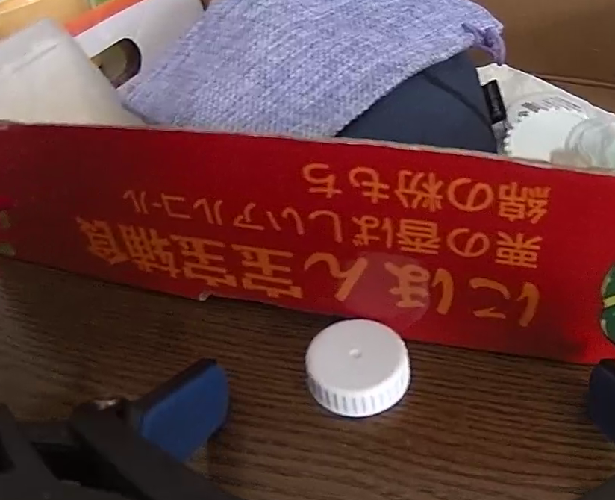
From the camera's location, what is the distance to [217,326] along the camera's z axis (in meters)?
0.183

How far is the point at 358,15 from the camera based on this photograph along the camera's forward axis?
196mm

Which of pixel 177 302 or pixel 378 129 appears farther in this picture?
pixel 177 302

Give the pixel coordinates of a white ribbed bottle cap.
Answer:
(357,377)

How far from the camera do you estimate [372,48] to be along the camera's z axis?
0.178m

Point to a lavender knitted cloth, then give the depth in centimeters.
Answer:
(305,48), 17.8 centimeters

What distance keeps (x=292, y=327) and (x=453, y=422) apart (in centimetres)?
6.0

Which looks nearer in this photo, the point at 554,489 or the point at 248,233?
the point at 554,489

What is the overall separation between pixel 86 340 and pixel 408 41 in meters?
0.155

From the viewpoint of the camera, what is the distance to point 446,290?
14.6 cm

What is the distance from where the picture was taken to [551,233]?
0.121m

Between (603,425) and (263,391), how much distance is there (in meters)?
0.095

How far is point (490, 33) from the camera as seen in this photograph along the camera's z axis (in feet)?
0.682

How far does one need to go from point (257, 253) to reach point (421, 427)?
68mm

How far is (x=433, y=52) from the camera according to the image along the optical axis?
0.181m

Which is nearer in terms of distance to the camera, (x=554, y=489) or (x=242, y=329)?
(x=554, y=489)

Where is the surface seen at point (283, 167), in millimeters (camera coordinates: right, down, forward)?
(-6, -20, 136)

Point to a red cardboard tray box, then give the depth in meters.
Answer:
[335,234], 0.146 meters

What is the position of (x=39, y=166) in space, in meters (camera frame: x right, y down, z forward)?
(-0.092, -0.027, 0.171)

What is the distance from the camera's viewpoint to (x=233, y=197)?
148mm
